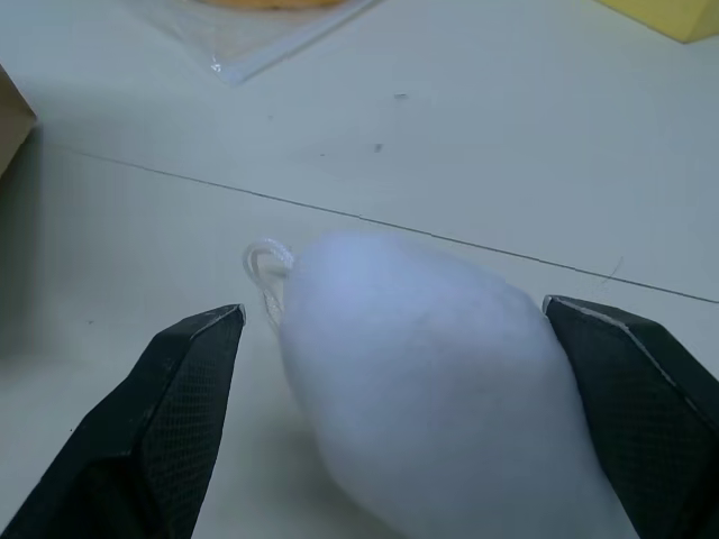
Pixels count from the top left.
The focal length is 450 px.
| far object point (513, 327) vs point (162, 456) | Point (513, 327). |
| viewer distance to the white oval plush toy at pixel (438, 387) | 7.8 centimeters. |
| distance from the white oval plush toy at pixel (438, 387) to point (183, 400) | 4.2 centimeters. |
